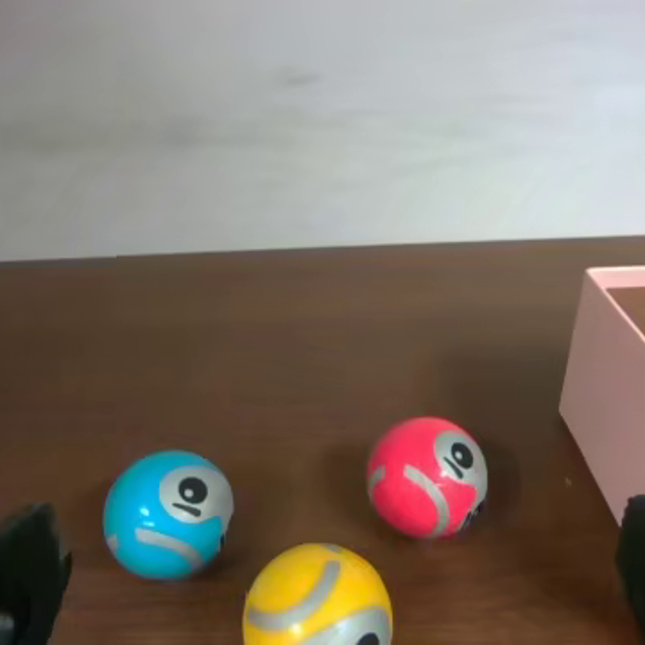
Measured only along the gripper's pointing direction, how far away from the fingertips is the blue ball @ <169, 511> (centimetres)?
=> 11.8 centimetres
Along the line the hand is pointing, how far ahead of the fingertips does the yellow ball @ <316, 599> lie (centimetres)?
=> 7.3 centimetres
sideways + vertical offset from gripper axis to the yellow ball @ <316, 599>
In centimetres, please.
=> left 1.1 centimetres, down 10.9 centimetres
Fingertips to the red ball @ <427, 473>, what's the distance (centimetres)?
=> 18.0 centimetres
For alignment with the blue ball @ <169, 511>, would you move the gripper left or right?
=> left
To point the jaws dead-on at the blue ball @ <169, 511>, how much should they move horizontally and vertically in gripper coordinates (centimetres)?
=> left 7.6 centimetres, down 11.1 centimetres
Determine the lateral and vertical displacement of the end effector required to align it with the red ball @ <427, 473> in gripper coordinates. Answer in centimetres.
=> right 3.7 centimetres, down 10.8 centimetres
